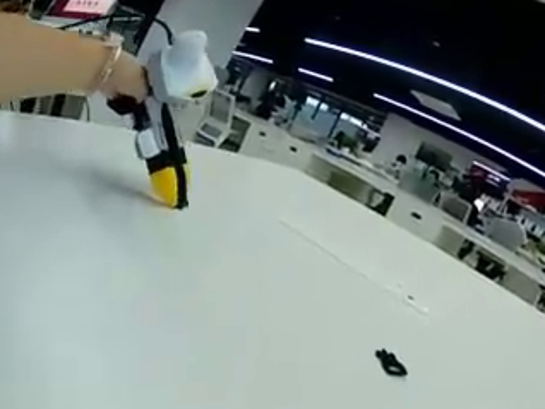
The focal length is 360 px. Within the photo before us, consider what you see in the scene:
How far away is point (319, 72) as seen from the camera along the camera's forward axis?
17.400 feet

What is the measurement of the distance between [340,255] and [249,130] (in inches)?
118.78

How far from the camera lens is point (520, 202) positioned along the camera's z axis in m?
3.82

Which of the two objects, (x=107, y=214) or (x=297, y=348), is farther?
(x=107, y=214)

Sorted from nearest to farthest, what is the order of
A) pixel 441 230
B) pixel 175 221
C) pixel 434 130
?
1. pixel 175 221
2. pixel 441 230
3. pixel 434 130

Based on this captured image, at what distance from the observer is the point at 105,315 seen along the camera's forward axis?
21.3cm

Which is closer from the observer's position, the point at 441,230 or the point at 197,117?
the point at 441,230

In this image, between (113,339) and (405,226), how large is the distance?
8.023 ft

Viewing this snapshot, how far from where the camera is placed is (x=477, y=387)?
0.932ft

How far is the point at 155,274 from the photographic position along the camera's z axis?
0.29 meters

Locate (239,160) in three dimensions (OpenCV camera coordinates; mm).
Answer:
(-97, -125, 1014)

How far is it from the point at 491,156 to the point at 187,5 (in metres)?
4.91

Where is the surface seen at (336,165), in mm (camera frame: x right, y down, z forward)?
(529, -335, 3012)

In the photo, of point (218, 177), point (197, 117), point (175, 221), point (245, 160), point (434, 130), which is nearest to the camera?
point (175, 221)

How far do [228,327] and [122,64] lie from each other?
0.32m

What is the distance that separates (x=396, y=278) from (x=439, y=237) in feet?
6.56

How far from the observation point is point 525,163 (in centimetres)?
381.1

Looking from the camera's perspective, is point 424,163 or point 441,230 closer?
point 441,230

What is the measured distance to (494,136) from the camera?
13.267ft

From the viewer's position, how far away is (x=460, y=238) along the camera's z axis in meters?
2.35

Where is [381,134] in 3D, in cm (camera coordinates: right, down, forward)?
(148.8, -102.9, 492.5)

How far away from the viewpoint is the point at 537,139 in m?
3.71

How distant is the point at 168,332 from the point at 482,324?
0.50 metres
